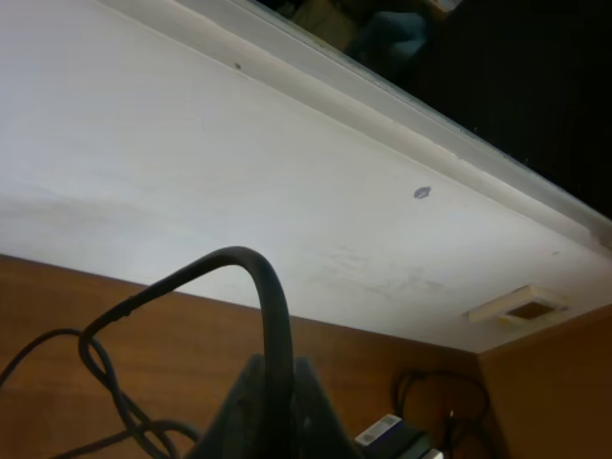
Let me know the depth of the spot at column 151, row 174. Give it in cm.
around 38.6 cm
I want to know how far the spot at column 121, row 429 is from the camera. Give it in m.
around 0.457 m
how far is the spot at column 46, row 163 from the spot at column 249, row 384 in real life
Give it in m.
around 0.375 m
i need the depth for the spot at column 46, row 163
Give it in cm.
around 36.3 cm
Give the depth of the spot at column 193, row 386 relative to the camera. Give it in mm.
around 531 mm
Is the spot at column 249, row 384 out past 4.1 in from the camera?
no
